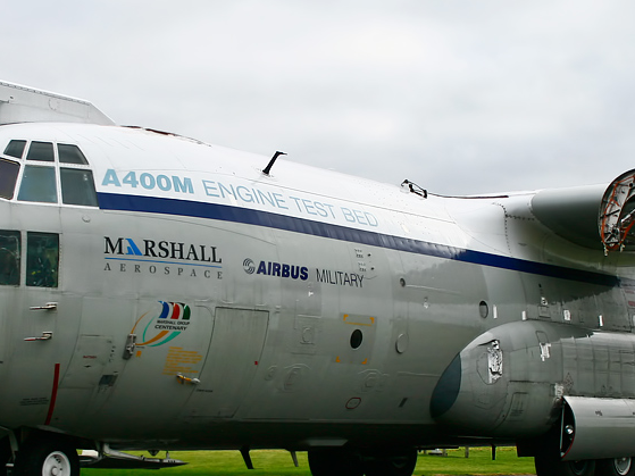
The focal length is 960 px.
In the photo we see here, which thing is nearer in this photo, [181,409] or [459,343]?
[181,409]

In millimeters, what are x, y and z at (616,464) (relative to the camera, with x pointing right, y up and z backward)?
(5479, -4155, -17654)

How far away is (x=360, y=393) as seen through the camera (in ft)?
46.7

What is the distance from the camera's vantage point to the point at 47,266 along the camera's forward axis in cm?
1101

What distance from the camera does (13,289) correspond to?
10780 mm

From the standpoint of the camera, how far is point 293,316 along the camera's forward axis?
43.0 ft

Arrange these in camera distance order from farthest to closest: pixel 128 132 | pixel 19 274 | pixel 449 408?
pixel 449 408
pixel 128 132
pixel 19 274

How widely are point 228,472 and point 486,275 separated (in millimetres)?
11477

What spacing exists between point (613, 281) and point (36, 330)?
12.1 meters

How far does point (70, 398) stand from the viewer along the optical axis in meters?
11.2

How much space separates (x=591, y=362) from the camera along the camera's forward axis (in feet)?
57.1

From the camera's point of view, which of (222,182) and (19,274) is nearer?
(19,274)

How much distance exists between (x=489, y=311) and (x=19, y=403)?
827 cm

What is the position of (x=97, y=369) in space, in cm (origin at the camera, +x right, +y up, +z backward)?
(-262, -157, -1126)

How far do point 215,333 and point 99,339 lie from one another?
161cm

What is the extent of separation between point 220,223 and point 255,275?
83 cm

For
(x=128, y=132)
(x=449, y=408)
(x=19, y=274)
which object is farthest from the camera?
(x=449, y=408)

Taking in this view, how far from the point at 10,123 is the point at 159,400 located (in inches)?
163

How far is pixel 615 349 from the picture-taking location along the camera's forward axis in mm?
17973

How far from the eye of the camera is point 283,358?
42.6 feet

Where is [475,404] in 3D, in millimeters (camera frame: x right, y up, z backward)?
(2530, -2685, -15398)

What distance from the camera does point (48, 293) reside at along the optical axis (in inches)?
431
